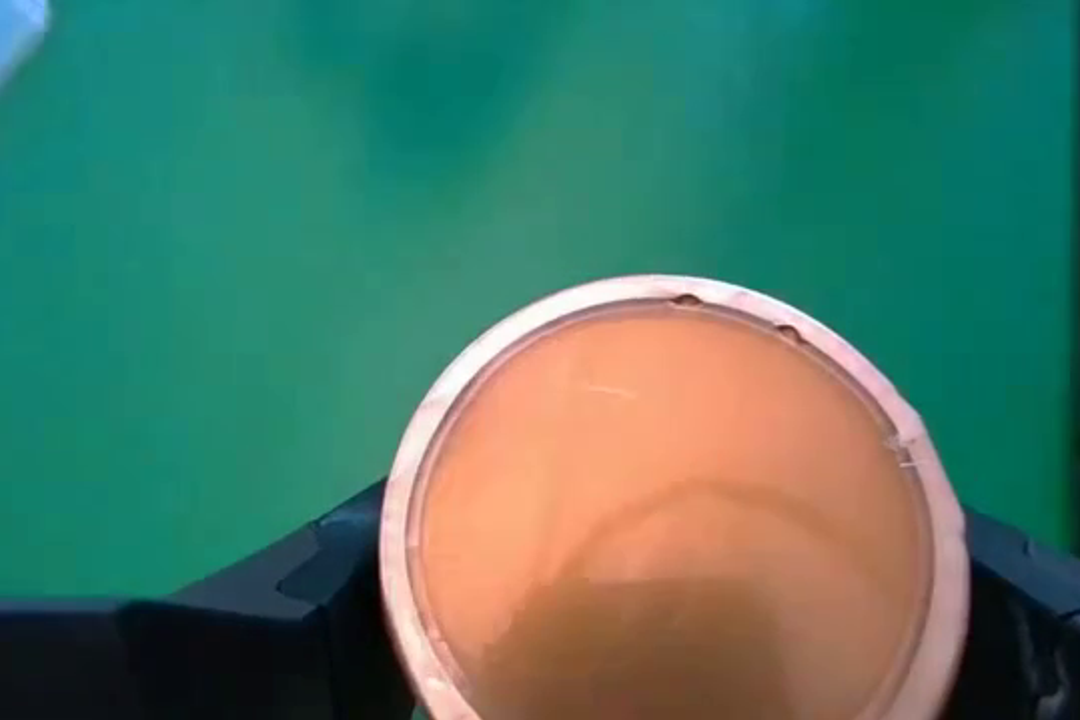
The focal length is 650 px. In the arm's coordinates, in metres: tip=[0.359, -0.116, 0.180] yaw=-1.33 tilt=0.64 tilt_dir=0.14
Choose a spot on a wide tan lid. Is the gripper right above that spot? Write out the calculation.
Wide tan lid: pixel (674, 500)
Going straight down, the gripper lands at: (623, 481)
Gap right in the picture ≈ 0.002 m
Gap up in the picture ≈ -0.006 m
Picture right, in the arm's axes = (cos(yaw), sin(yaw)) = (cos(-1.33), sin(-1.33)) = (0.238, -0.971)
Picture up, in the arm's axes = (-sin(yaw), cos(yaw)) = (0.971, 0.238)
Move = gap right × picture right + gap up × picture up = 0.002 × (0.238, -0.971) + (-0.006) × (0.971, 0.238) = (-0.005, -0.003) m
Goal = tip + move = (0.359, -0.116) + (-0.005, -0.003) = (0.354, -0.119) m
Distance to move = √((-0.005)² + (-0.003)²) = 0.006 m
Lined up (within 0.02 m)? 0.006 < 0.02, so yes
